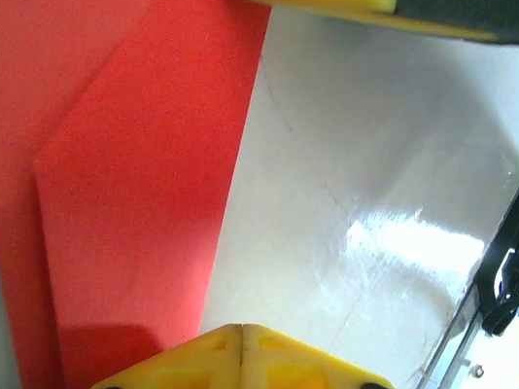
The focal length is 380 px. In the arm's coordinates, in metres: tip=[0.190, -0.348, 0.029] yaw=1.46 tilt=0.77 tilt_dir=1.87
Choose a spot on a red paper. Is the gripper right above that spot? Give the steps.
Red paper: pixel (134, 171)
Where the gripper would land: (210, 326)
Gap right in the picture: about -0.020 m
Gap up in the picture: about 0.043 m
Picture right, in the arm's axes = (cos(yaw), sin(yaw)) = (cos(1.46), sin(1.46)) = (0.111, 0.994)
Picture up, in the arm's axes = (-sin(yaw), cos(yaw)) = (-0.994, 0.111)
Move = gap right * picture right + gap up * picture up = -0.020 * (0.111, 0.994) + 0.043 * (-0.994, 0.111) = (-0.045, -0.015) m
Target = tip + move = (0.190, -0.348) + (-0.045, -0.015) = (0.145, -0.363) m
Distance to move = sqrt((-0.045)^2 + (-0.015)^2) = 0.047 m
Lined up (within 0.02 m)? 0.047 >= 0.02, so no
